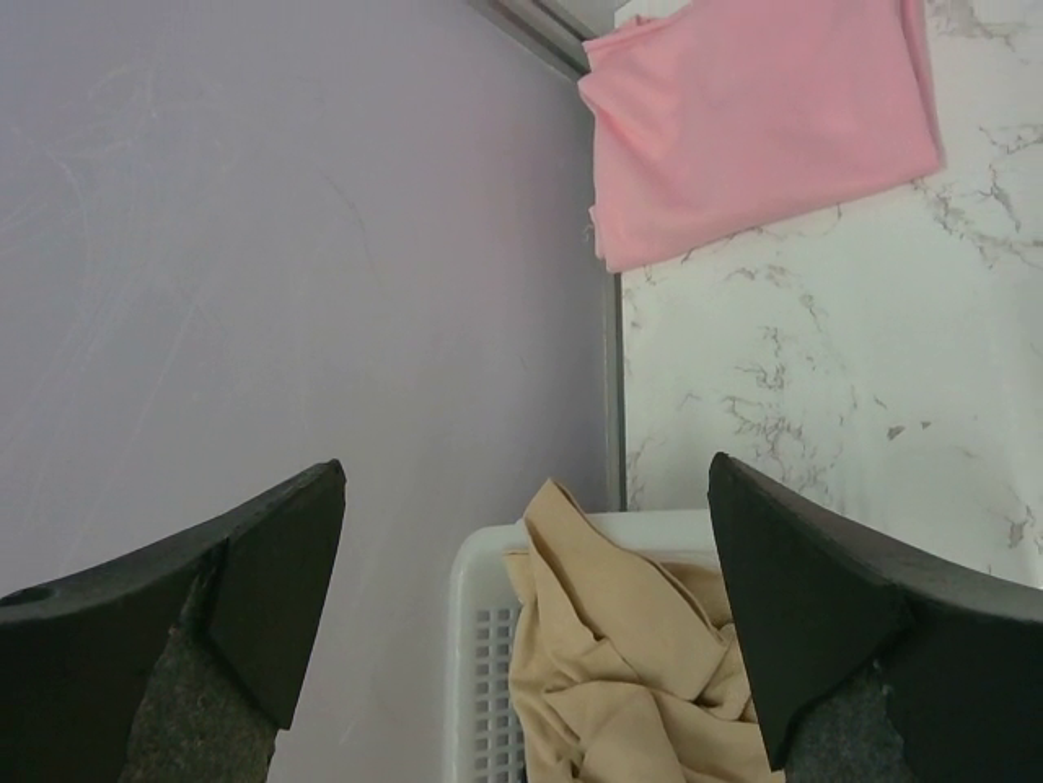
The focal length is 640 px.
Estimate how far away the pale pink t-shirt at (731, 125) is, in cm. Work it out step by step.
Real size ≈ 21.3 cm
Endpoints: (594, 144), (933, 98)
Size in pixels = √((933 - 594)² + (144 - 98)²) = 342 px
Distance from the camera = focal length × real size / size in pixels = 640 × 21.3 / 342 = 39.9 cm
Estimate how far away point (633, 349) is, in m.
0.454
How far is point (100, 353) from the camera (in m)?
0.284
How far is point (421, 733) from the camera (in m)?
0.369
